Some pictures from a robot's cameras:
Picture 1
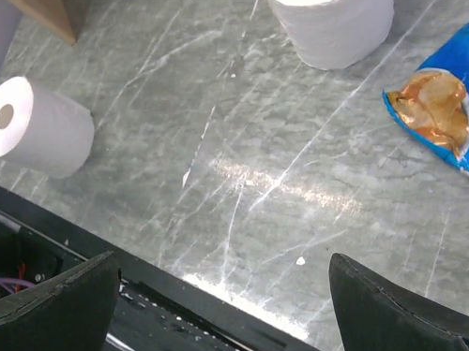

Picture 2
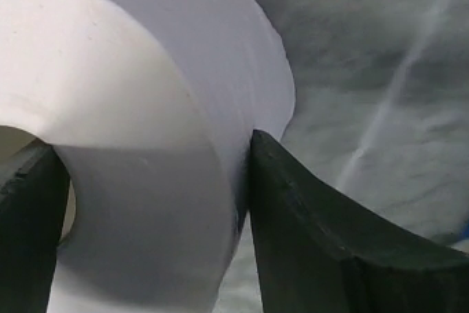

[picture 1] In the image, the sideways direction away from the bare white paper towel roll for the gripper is left.
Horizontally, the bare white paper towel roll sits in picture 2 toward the left.
